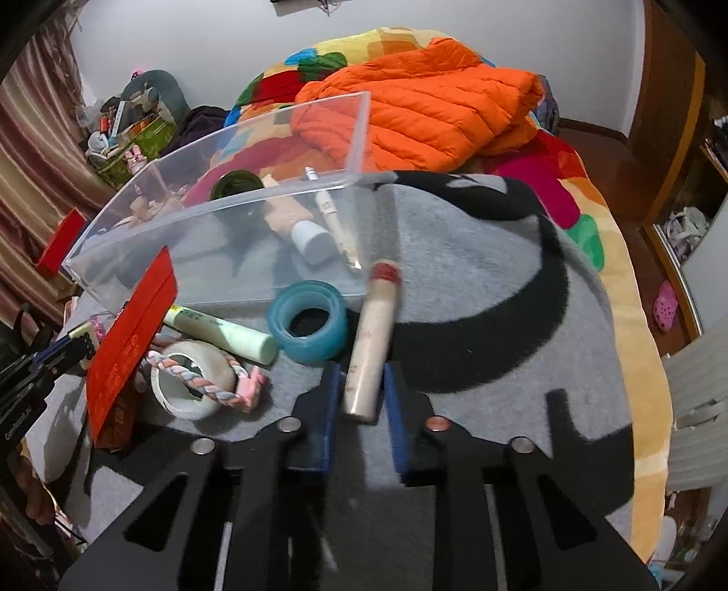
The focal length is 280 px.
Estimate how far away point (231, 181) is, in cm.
17.9
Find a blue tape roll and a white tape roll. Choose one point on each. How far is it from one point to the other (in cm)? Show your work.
Blue tape roll: at (312, 349), depth ≈ 12.7 cm
White tape roll: at (198, 356), depth ≈ 11.0 cm
Difference in the image plane ≈ 5.0 cm
Depth difference = 12.7 - 11.0 = 1.7 cm
Total distance = √(difference in the image plane² + depth difference²) = √(5.0² + 1.7²) = 5.3 cm
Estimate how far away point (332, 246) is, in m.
0.125
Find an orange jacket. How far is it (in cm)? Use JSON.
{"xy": [443, 107], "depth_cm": 31.8}
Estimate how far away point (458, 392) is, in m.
0.115
